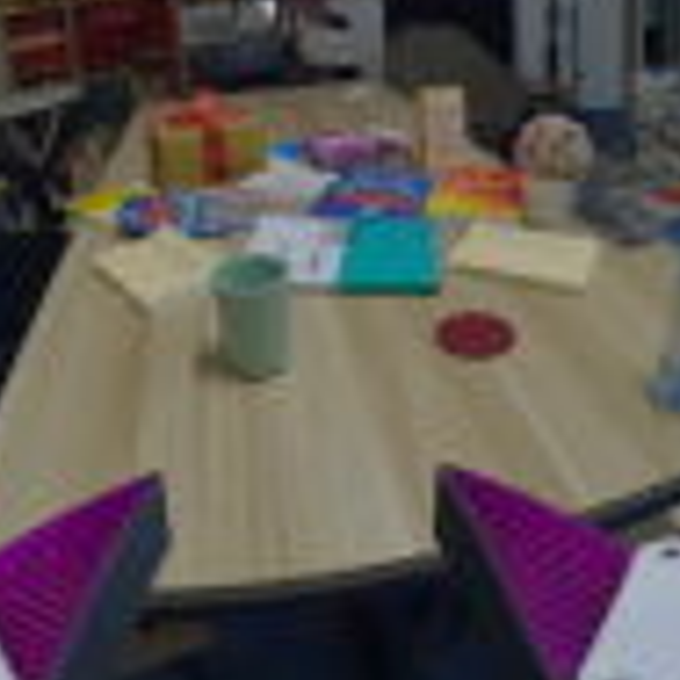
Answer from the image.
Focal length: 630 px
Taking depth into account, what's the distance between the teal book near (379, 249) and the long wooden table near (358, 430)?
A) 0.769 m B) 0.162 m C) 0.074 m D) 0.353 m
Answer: D)
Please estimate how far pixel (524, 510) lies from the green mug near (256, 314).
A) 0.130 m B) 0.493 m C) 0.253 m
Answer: B)
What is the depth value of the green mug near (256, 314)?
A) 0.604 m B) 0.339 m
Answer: A)
